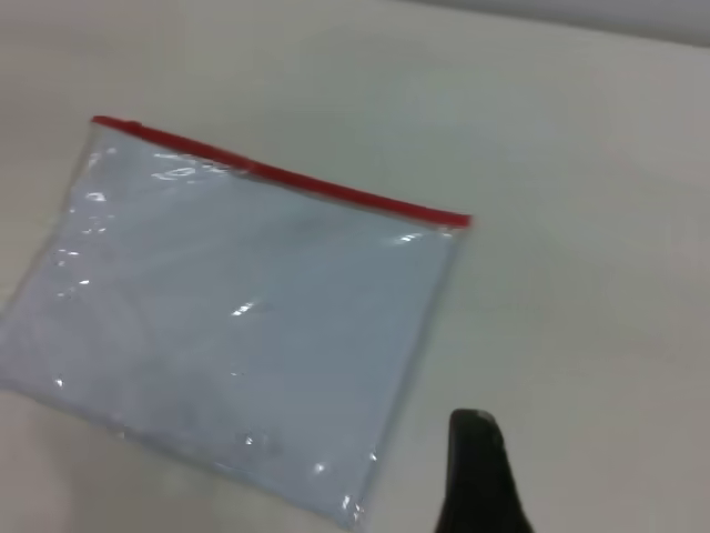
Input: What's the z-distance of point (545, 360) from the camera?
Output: Somewhere near 44.6cm.
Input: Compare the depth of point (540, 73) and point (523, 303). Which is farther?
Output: point (540, 73)
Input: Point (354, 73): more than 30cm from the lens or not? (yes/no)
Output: Yes.
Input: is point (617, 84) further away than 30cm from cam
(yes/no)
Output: Yes.
